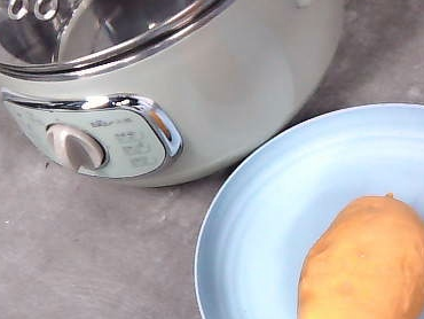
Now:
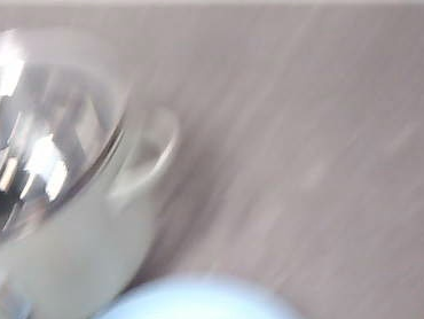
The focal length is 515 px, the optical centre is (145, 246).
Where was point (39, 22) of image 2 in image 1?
out of view
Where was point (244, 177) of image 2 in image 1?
out of view
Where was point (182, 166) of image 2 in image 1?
out of view
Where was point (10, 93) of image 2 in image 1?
out of view
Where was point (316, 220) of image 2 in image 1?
out of view
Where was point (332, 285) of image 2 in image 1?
out of view
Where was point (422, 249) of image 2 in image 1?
out of view
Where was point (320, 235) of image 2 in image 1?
out of view
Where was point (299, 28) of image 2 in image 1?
out of view
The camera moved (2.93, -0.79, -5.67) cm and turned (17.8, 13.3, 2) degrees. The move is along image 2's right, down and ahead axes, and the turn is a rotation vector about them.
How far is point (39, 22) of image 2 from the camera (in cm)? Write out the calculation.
Same point in image 1: out of view, so can't triangulate
Depth by eye ≈ 83.5 cm
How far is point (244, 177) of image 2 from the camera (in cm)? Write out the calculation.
Same point in image 1: out of view, so can't triangulate
Depth by eye ≈ 50.8 cm
